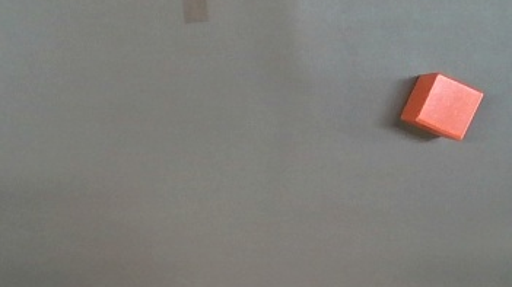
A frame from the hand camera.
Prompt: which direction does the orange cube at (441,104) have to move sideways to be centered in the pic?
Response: Left.

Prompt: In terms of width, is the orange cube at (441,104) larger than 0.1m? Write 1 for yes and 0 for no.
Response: 0

